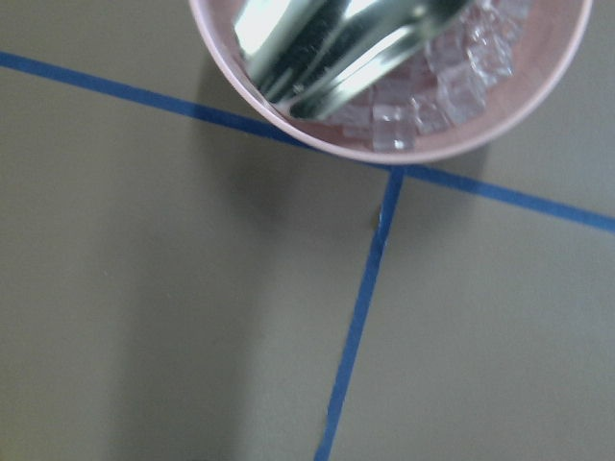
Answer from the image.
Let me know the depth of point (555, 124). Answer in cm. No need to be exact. 33 cm
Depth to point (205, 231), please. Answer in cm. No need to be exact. 33 cm
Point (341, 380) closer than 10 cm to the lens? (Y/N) N
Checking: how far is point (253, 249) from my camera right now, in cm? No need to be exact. 33 cm
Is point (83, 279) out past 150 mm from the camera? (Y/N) Y
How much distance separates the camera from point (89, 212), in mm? 325 mm
